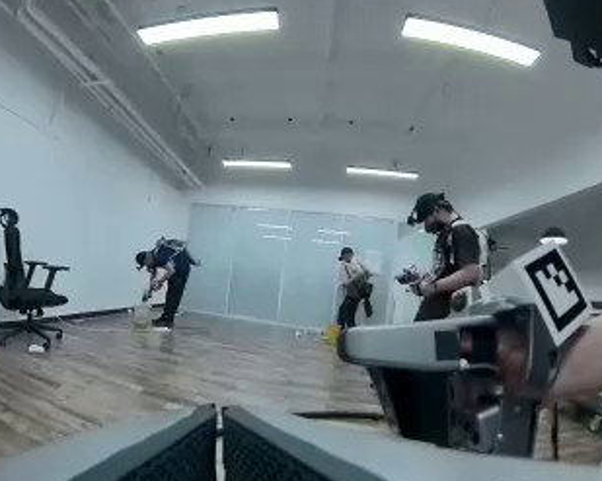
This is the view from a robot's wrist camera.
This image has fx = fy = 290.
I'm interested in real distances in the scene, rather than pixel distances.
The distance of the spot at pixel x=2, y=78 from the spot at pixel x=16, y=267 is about 189 centimetres.
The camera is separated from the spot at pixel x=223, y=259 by 606 centimetres.
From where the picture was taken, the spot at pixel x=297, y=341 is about 447 centimetres away.
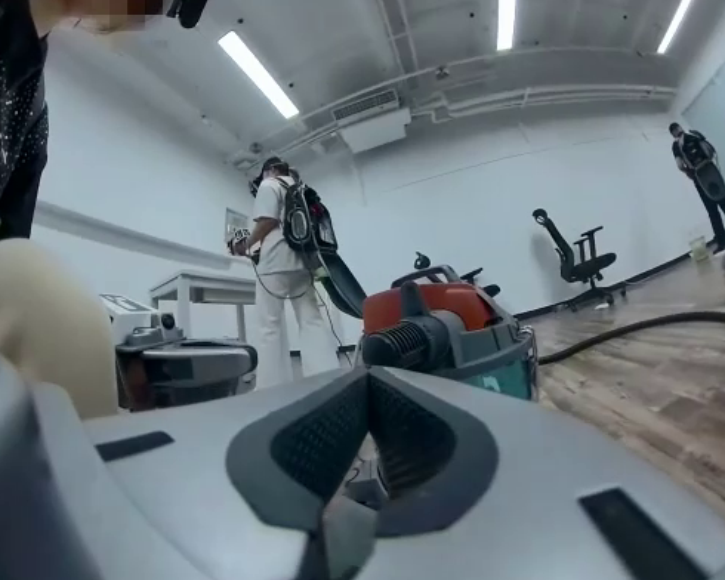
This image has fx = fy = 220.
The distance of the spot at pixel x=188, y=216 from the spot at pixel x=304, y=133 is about 212 centimetres.
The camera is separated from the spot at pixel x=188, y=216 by 241 centimetres.
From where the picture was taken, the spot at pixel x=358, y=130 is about 273 centimetres away.
